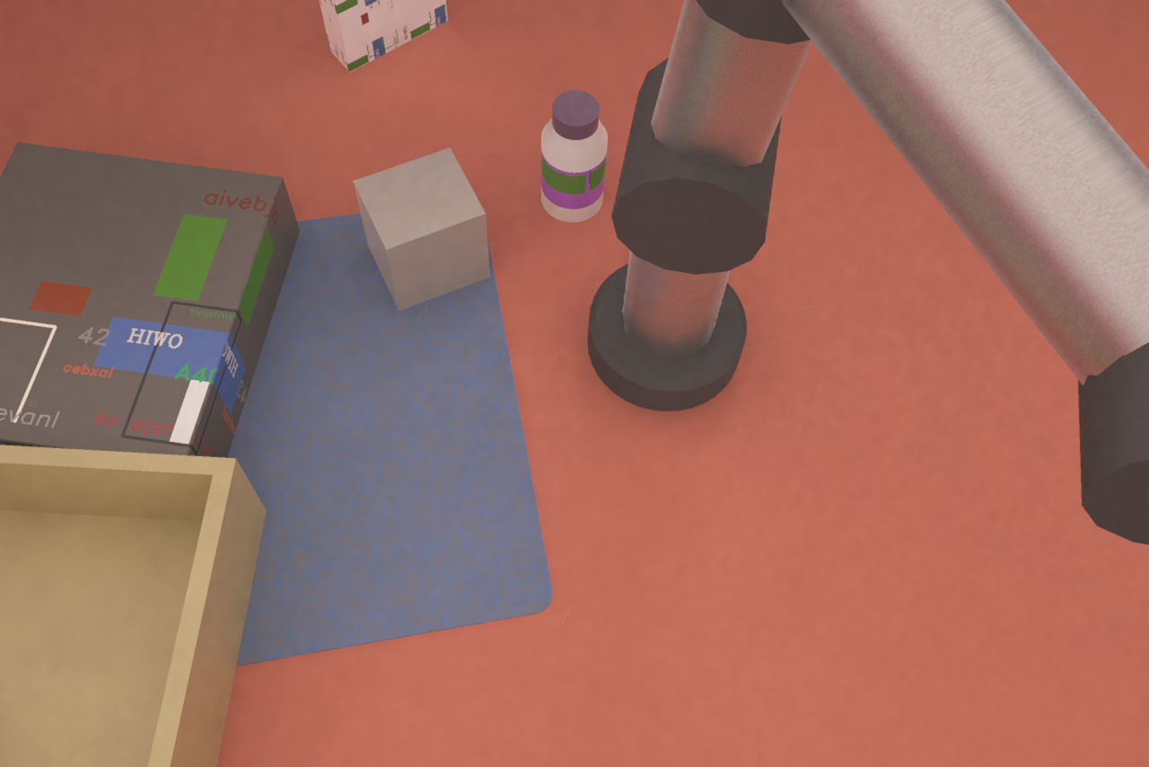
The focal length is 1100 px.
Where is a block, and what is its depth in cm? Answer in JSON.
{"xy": [424, 228], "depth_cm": 67.0}
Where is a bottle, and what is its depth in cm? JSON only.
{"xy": [574, 158], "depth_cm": 70.6}
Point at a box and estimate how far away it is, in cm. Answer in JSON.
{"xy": [134, 299], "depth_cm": 65.3}
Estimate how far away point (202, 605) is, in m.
0.551
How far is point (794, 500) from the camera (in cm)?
66.9
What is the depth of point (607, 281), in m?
0.701
